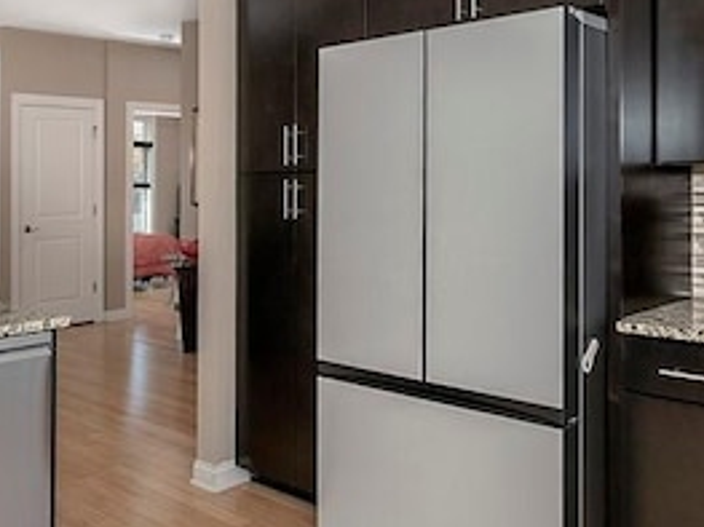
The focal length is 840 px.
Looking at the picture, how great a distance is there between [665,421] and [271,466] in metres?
1.69

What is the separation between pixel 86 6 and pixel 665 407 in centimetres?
550

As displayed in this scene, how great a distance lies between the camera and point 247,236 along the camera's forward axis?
12.2 ft

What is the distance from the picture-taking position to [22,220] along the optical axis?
288 inches

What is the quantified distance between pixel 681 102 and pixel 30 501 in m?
2.33

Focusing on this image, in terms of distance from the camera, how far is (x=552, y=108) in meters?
2.37

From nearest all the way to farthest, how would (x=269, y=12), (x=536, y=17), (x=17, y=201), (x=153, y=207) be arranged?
(x=536, y=17)
(x=269, y=12)
(x=17, y=201)
(x=153, y=207)

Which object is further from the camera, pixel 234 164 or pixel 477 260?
pixel 234 164

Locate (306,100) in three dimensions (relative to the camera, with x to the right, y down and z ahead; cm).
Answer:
(-20, -68, 344)

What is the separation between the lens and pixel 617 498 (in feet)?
8.73

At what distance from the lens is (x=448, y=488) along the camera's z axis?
2667 mm

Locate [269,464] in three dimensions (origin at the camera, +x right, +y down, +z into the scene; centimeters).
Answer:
(-38, 86, 367)

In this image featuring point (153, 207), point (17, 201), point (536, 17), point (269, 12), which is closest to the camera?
point (536, 17)

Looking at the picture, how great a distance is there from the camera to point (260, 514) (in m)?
3.47

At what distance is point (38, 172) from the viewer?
739 cm

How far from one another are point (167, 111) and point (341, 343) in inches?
248

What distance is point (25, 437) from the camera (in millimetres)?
2418

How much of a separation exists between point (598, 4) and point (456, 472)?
4.81 ft

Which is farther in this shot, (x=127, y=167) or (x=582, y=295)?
(x=127, y=167)

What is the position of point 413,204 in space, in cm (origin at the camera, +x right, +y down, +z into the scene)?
(18, -19, 269)

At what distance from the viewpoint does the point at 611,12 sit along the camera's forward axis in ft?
8.46

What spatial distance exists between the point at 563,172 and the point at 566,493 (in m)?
0.88

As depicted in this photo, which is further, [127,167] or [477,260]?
[127,167]
